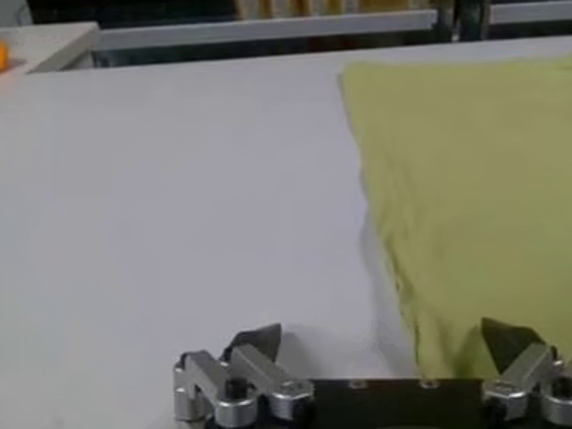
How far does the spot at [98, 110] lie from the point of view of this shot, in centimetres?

50.7 cm.

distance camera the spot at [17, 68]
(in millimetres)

671 mm.

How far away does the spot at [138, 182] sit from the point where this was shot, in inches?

14.9 in.

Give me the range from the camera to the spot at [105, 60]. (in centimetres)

135.0 cm.

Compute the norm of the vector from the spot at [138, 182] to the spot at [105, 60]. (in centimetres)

109.8 cm.

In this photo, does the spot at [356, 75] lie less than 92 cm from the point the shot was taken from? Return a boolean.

True

